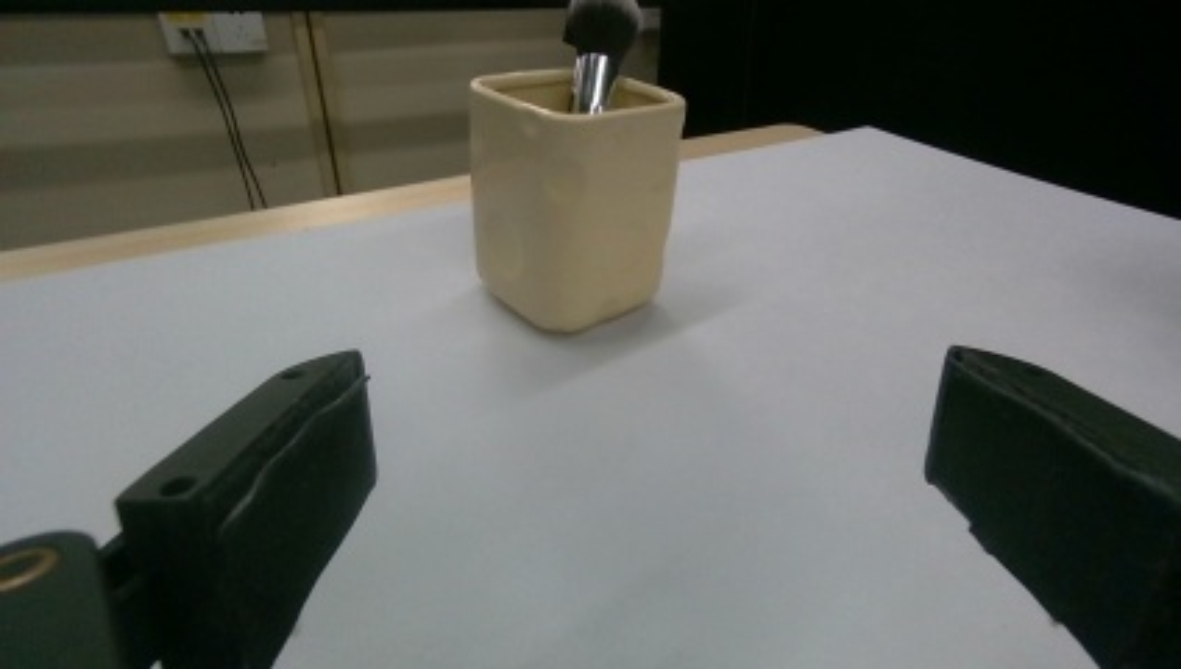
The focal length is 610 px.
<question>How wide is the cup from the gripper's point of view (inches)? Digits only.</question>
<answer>3.7</answer>
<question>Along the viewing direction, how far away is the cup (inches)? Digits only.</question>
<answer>10.0</answer>
